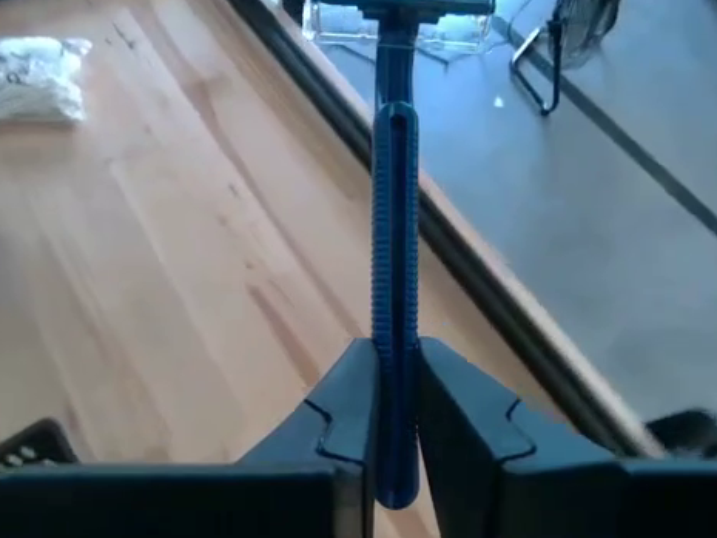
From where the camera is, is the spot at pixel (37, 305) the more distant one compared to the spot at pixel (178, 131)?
No
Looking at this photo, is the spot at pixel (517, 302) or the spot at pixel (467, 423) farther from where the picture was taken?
The farther one is the spot at pixel (517, 302).
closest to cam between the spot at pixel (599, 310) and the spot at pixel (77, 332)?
Closer: the spot at pixel (77, 332)
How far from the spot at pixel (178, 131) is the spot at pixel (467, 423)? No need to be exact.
Best guess: 424 mm.
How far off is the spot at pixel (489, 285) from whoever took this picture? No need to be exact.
Somewhere near 374 mm.
